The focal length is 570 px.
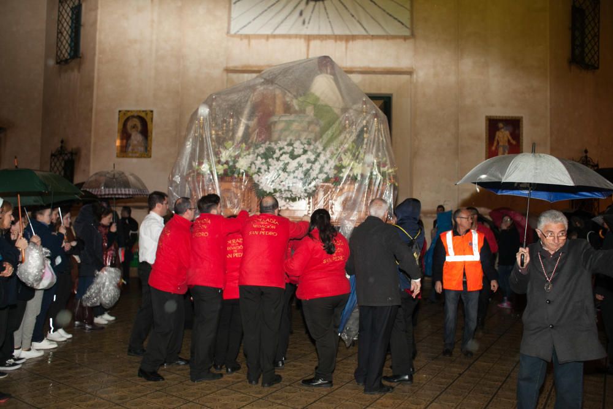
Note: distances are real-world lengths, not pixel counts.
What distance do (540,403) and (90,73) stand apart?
45.6 feet

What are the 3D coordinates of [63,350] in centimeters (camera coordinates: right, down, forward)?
(-292, 175, 684)

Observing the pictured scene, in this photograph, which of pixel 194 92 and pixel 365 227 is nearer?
pixel 365 227

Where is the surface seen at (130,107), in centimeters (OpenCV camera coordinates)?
(-470, -258, 1520)

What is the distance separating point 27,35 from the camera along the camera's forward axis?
55.1ft

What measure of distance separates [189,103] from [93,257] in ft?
26.3

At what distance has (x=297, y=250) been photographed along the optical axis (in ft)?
18.2

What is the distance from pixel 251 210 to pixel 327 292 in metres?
1.75

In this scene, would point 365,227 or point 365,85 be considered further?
point 365,85

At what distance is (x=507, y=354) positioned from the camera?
7164mm

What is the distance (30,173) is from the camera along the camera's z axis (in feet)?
19.4

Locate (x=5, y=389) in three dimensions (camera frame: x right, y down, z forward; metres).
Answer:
(-2.80, 1.72, 5.31)

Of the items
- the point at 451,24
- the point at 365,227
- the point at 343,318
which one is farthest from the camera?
the point at 451,24

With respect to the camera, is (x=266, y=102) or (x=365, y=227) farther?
(x=266, y=102)

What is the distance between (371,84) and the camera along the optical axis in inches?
595

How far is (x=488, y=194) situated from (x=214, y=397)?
11255mm

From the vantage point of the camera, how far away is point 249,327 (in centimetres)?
552

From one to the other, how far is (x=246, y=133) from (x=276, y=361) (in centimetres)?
273

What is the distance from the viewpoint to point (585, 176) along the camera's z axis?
4770mm

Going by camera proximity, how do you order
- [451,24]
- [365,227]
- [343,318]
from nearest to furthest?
[365,227], [343,318], [451,24]

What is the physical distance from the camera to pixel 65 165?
15625 millimetres

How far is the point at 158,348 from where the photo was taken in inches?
224

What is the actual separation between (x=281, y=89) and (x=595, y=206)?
10812mm
